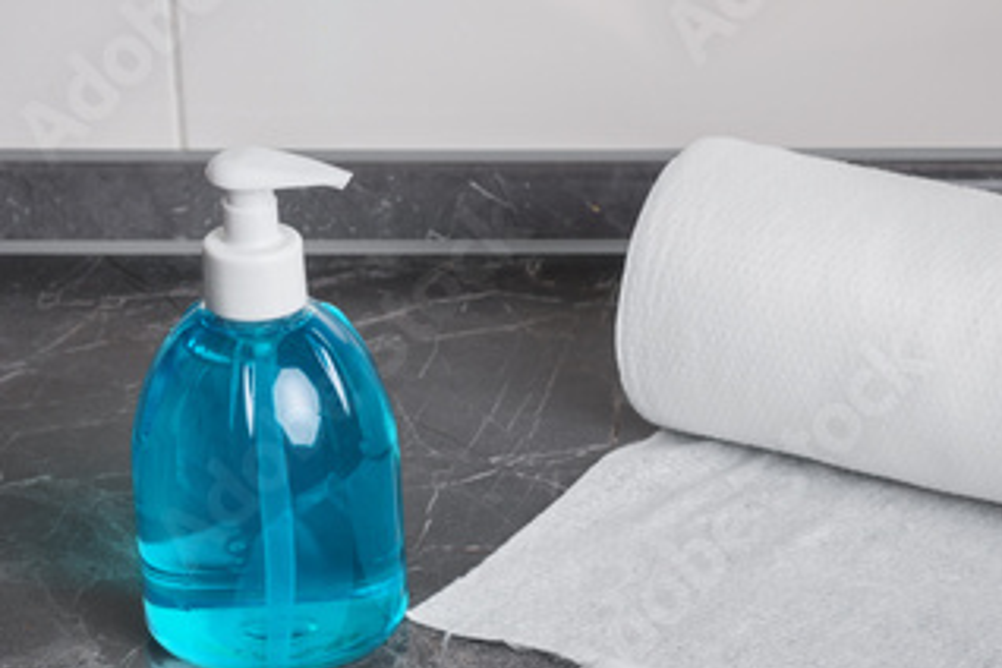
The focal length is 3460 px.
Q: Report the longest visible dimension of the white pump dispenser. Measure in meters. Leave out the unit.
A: 0.047
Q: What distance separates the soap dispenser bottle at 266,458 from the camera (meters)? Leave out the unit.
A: 0.959
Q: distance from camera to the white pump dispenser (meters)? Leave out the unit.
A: 0.938
